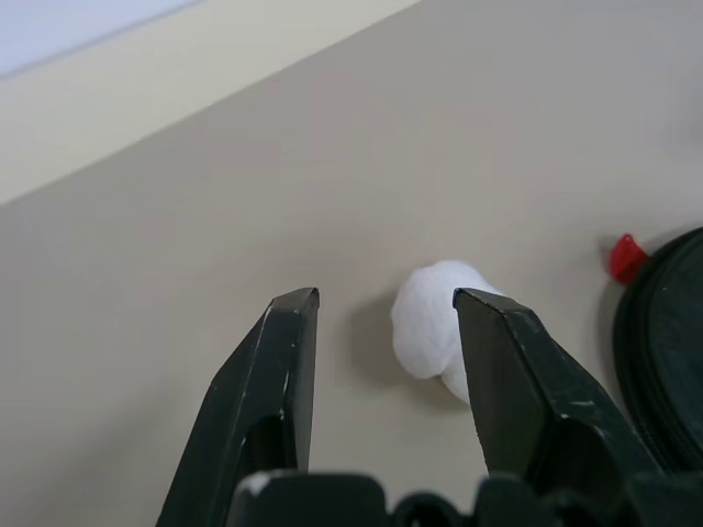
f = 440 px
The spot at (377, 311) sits 20.4 centimeters from the camera.
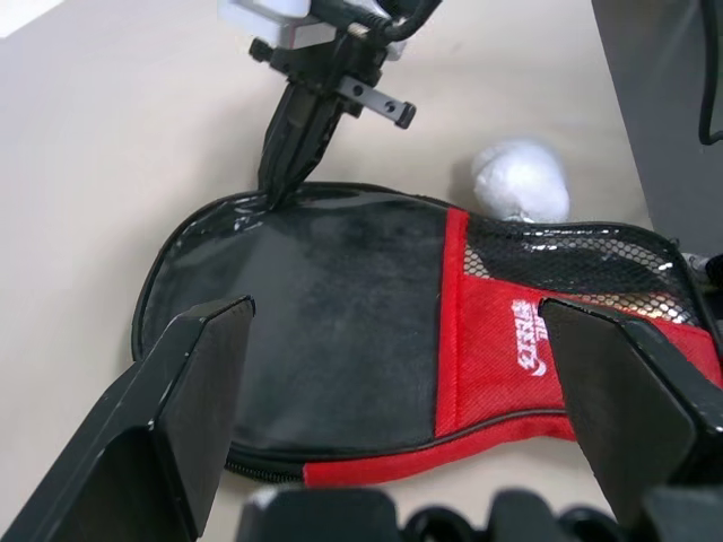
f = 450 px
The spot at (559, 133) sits 31.7 centimeters from the camera.
